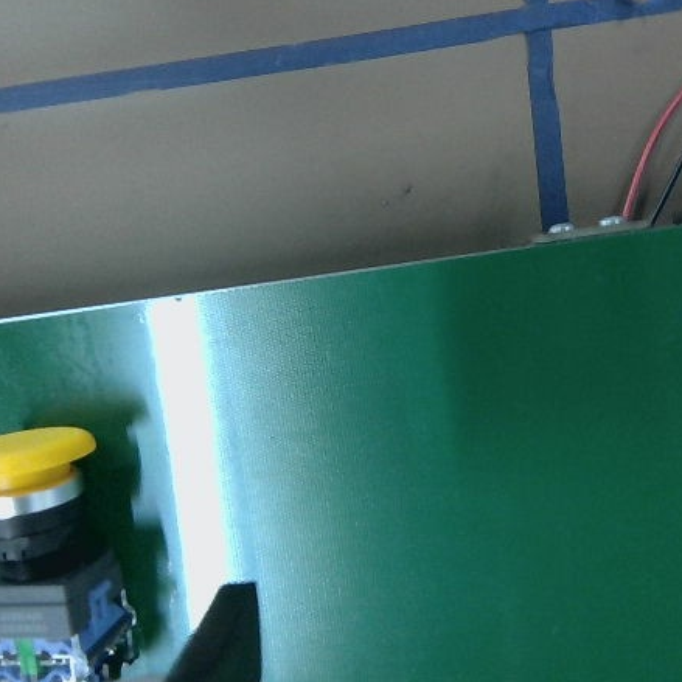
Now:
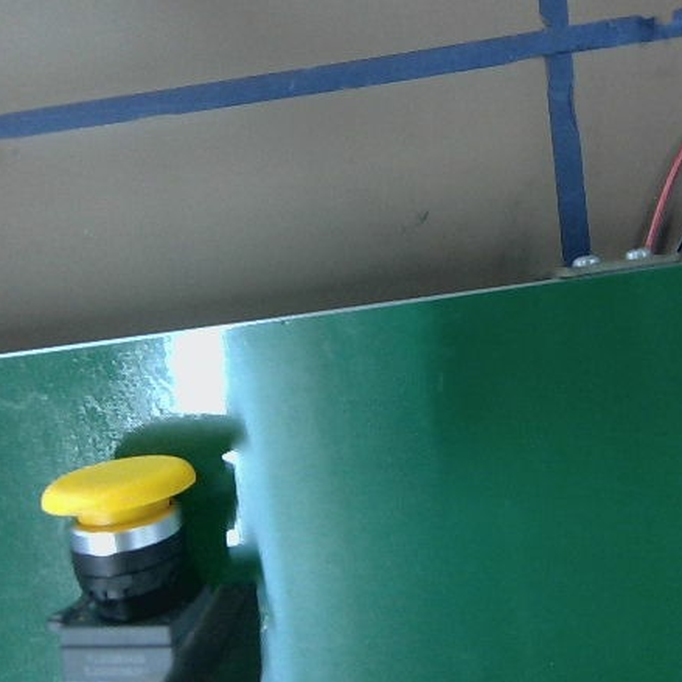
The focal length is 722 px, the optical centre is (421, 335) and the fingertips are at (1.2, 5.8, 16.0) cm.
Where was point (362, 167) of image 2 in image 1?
[347, 141]
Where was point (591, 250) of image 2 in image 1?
[569, 219]
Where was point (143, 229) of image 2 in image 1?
[132, 202]
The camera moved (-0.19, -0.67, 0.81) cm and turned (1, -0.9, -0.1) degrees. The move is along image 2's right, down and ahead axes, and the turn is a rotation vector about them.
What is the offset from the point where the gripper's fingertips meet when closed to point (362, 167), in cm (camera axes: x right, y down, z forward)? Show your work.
In image 1: (347, 141)
Lens distortion: small
With the camera's turn undone = (347, 141) rotated by (-1, 0.9, 0.1) degrees = (359, 155)
Disparity in y = 155 - 167 = -12 px
Pixels from centre = 155 - 335 = -180 px
Depth = (focal length * move down - pixels from centre * move ahead) / disparity = (722 * (-0.67) - (-180) * 0.81) / (-12) = (-483.74 - (-145.8)) / (-12) = -337.94 / (-12) = 28.2 cm
Right of the camera = (x - centre x) * depth / focal length = (362 - 421) * 28.2 / 722 = -2.3 cm
Down from the camera = (y - centre y) * depth / focal length = (167 - 335) * 28.2 / 722 = -6.6 cm
Offset = (right, down, depth) - fingertips = (-2.3, -6.6, 28.2) - (1.2, 5.8, 16.0) = (-3.5, -12.4, 12.2) cm
Between the fingers? no
